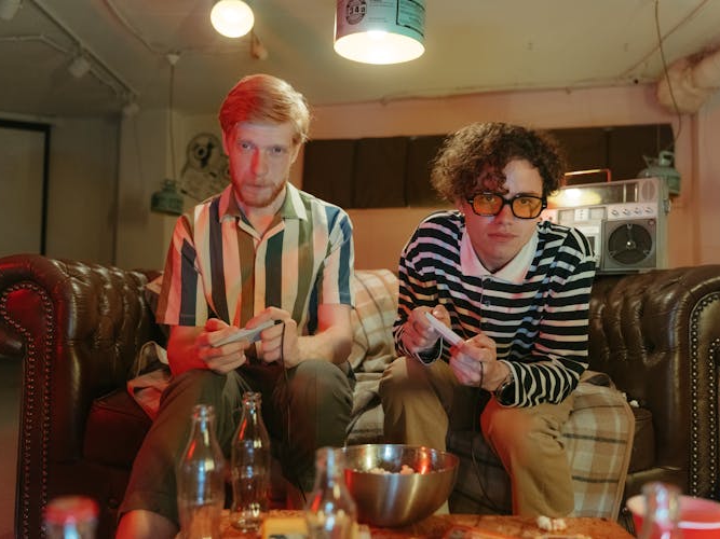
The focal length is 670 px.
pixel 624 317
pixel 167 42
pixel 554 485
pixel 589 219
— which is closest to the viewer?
pixel 554 485

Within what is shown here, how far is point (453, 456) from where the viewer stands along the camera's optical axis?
988mm

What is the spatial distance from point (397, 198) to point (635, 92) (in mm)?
1886

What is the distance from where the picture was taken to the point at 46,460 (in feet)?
5.22

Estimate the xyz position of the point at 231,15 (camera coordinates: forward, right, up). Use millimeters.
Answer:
(3201, -617, 1221)

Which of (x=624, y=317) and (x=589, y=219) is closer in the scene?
(x=624, y=317)

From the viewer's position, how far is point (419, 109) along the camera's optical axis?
17.3ft

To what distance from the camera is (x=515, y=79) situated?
4.82 metres

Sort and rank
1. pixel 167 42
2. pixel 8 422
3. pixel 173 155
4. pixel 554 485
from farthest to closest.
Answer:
1. pixel 173 155
2. pixel 167 42
3. pixel 8 422
4. pixel 554 485

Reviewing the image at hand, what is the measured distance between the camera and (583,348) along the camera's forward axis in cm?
145

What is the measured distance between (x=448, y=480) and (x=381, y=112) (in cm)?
472

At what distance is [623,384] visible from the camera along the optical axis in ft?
5.99

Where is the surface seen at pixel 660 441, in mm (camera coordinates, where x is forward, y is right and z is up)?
(1662, 746, -428)

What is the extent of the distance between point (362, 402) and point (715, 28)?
3.48 metres

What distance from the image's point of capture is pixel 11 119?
19.7 feet

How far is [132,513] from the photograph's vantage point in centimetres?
103

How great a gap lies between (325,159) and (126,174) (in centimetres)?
186

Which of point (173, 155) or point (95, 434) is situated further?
point (173, 155)

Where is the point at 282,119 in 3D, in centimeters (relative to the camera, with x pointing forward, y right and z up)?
(145, -17, 33)

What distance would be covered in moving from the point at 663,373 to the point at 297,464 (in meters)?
0.96

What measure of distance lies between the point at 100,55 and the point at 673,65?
3.82 metres

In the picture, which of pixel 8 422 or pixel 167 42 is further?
pixel 167 42

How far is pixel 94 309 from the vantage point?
66.8 inches
